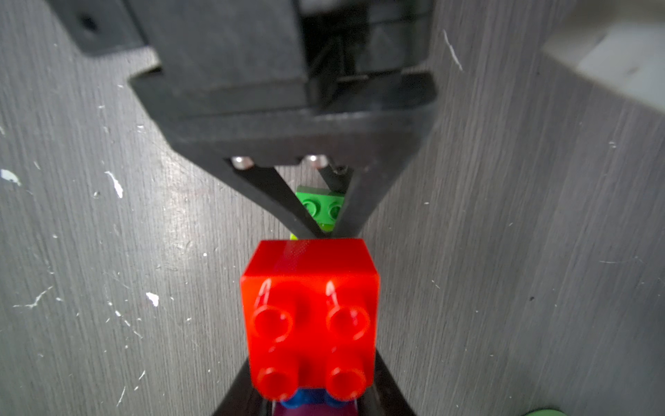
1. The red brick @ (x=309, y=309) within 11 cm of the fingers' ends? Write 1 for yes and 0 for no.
1
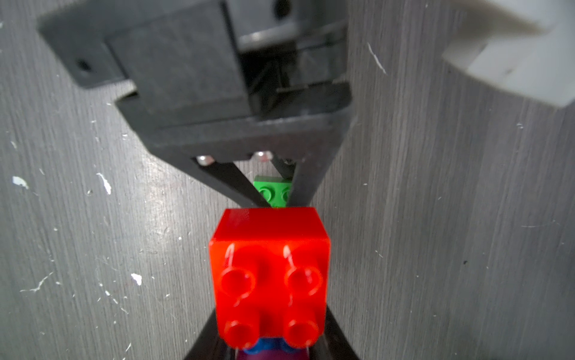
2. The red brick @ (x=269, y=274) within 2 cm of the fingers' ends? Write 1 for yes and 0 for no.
0
